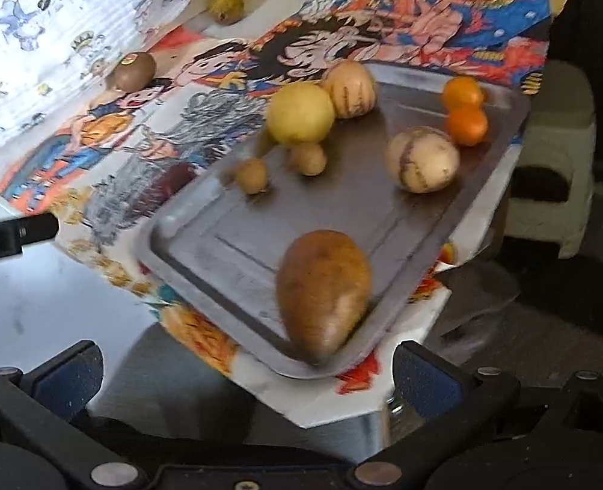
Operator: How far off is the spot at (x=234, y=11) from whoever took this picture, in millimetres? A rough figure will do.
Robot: Around 624 millimetres.
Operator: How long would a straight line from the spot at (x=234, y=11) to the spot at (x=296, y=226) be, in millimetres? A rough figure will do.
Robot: It comes to 473 millimetres.
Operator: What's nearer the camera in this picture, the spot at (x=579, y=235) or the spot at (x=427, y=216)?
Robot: The spot at (x=427, y=216), it seems.
